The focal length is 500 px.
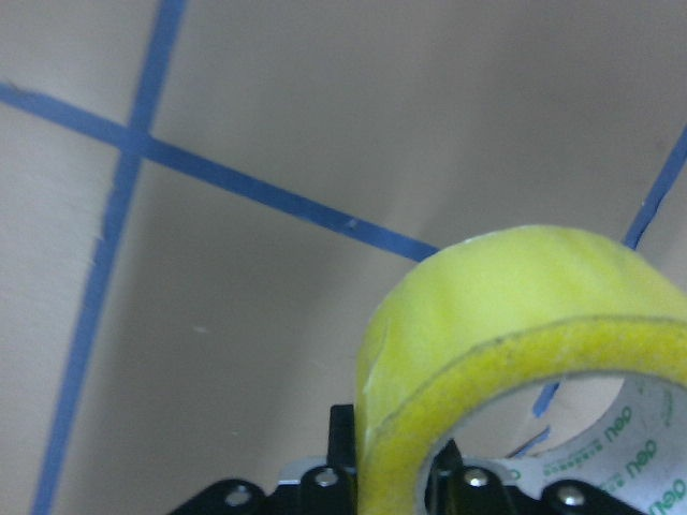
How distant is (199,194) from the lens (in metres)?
0.228

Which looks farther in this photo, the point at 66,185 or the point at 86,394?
the point at 86,394

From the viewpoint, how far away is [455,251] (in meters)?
0.158

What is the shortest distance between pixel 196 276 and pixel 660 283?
19.0 cm

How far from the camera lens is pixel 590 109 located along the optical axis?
0.761 feet

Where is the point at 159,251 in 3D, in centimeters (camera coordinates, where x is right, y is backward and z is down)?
(-9.0, -23.5, -0.2)

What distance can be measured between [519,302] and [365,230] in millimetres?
119

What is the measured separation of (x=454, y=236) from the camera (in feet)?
0.808

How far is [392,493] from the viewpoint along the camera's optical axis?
5.27 inches

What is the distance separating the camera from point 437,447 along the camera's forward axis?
129 millimetres

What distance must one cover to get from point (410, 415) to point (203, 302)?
0.489ft

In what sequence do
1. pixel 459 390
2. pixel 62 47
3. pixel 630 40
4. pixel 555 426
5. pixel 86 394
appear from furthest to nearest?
pixel 555 426 → pixel 86 394 → pixel 630 40 → pixel 62 47 → pixel 459 390

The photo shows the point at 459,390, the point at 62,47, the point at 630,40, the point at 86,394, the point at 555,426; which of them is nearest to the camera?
the point at 459,390

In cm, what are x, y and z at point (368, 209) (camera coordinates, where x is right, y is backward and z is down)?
(0.8, -23.6, -2.2)

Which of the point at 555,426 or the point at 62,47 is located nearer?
the point at 62,47

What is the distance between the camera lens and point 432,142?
0.229 meters

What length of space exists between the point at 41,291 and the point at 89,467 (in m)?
0.103

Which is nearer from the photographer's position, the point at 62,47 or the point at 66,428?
the point at 62,47

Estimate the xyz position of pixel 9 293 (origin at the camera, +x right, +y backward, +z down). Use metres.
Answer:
(-0.160, -0.233, 0.018)

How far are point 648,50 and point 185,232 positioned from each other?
8.96 inches

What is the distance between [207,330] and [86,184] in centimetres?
8.8

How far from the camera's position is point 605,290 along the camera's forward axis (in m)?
0.130

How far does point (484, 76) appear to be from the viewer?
222 millimetres
